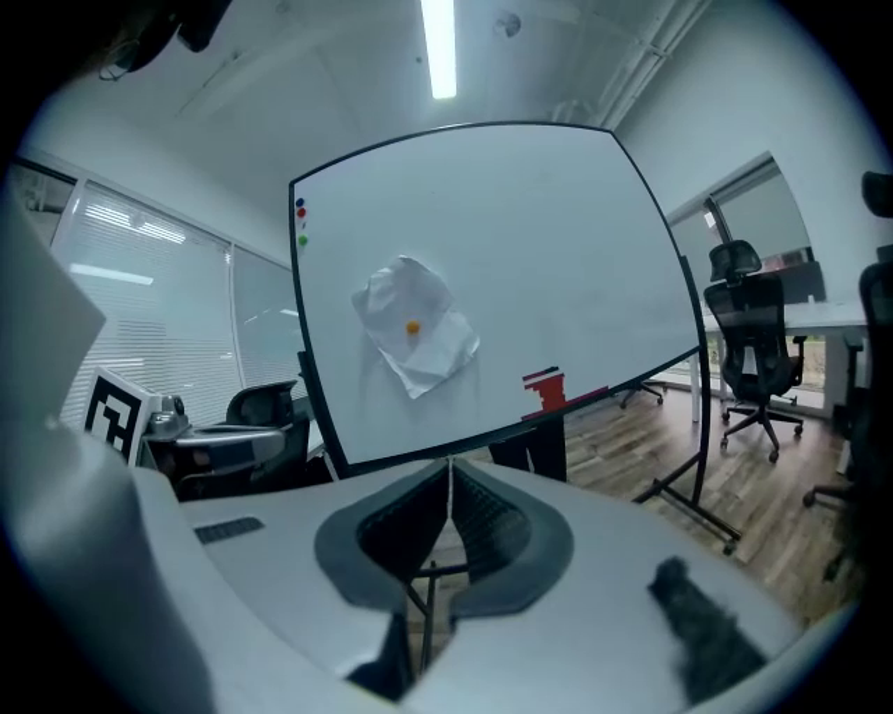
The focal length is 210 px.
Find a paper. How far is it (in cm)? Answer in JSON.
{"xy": [405, 293], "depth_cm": 46.3}
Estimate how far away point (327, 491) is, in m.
0.061
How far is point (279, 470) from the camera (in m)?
0.663
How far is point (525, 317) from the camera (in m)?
0.468
